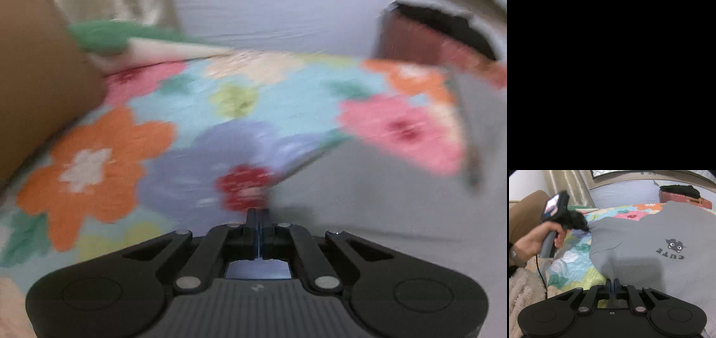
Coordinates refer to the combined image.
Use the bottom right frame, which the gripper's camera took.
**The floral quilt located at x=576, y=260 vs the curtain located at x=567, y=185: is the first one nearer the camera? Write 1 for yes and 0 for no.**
1

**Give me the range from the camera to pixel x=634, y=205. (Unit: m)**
Roughly 0.481 m.

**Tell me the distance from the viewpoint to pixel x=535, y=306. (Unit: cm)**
Roughly 4.7 cm from the viewpoint.

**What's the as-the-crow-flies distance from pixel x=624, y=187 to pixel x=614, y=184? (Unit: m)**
About 0.101 m apart.

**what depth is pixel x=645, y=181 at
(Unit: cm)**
Pixel x=645, y=181 sits about 60.0 cm away.

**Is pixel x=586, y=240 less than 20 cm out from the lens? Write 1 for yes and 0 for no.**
0

